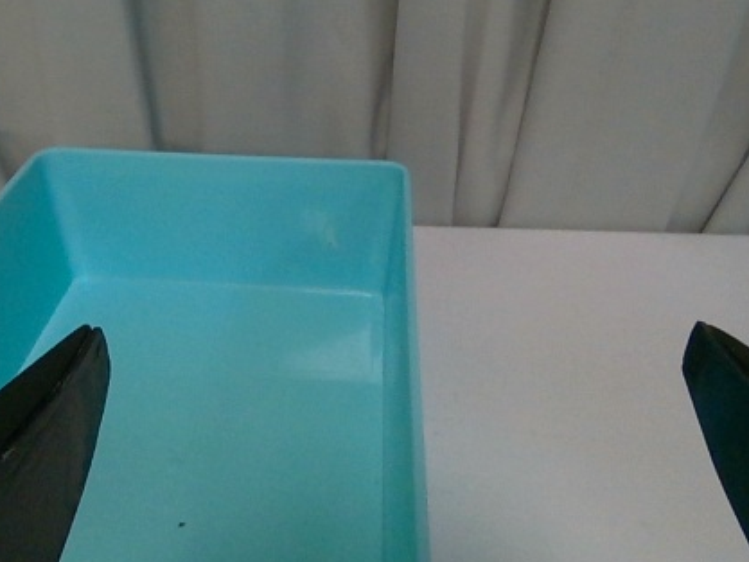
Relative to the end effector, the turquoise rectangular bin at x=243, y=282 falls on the left.
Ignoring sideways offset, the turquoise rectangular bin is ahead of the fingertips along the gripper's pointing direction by thirty-two centimetres.
